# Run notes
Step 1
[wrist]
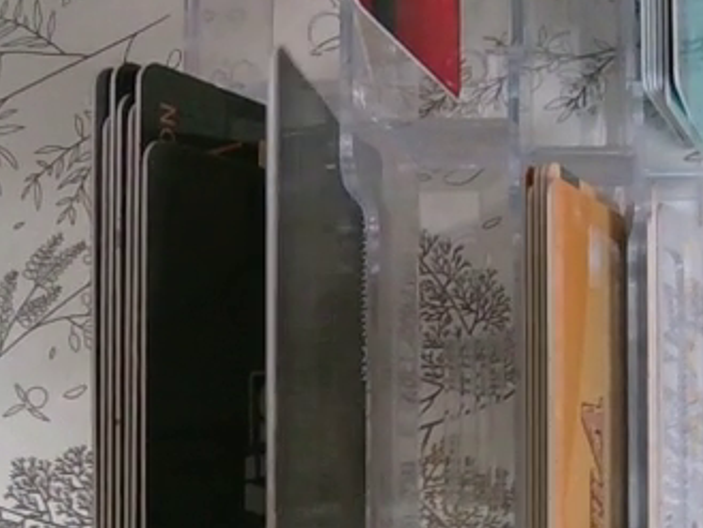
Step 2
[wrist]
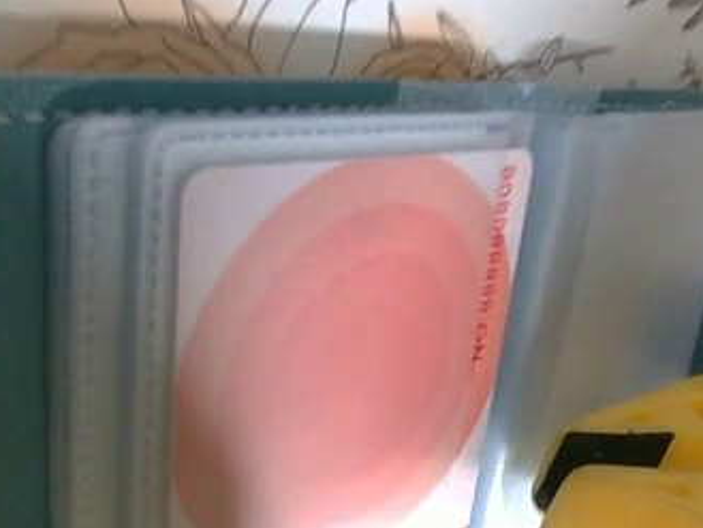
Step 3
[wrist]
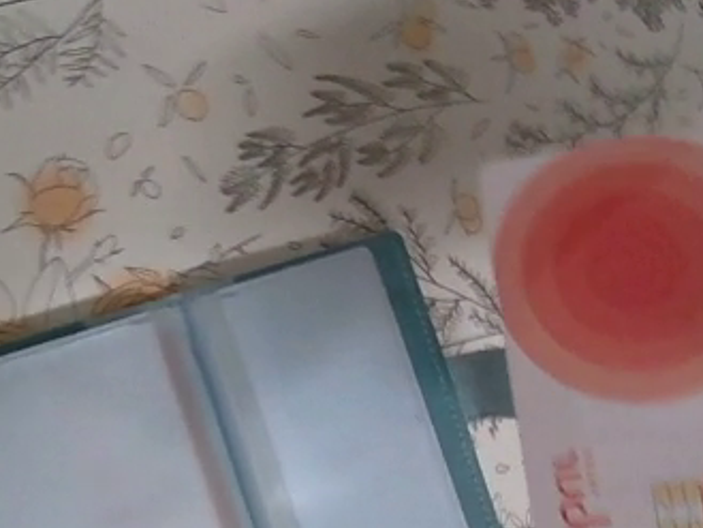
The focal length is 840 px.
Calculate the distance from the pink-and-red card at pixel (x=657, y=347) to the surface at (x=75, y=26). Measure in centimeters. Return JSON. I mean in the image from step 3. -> {"answer_cm": 16.2}
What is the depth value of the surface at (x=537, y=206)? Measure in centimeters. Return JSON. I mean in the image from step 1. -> {"answer_cm": 12.8}
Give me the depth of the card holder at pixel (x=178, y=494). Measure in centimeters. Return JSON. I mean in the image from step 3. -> {"answer_cm": 19.6}
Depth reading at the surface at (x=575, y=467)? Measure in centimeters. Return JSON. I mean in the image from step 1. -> {"answer_cm": 12.7}
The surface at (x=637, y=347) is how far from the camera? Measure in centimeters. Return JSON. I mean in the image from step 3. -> {"answer_cm": 16.4}
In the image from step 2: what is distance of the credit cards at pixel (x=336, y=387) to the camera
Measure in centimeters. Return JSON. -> {"answer_cm": 9.8}
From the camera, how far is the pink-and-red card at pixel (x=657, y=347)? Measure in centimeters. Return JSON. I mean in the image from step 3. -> {"answer_cm": 16.3}
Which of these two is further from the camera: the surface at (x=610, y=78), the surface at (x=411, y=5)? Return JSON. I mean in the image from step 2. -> {"answer": "surface at (x=610, y=78)"}
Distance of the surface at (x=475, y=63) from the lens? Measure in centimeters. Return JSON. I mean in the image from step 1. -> {"answer_cm": 20.9}
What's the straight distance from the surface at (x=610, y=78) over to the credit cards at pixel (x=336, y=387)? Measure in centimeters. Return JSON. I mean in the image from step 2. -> {"answer_cm": 7.5}
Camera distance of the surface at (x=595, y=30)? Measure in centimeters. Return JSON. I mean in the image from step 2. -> {"answer_cm": 13.4}
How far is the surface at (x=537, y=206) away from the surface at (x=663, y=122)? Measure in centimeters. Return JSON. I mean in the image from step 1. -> {"answer_cm": 4.8}
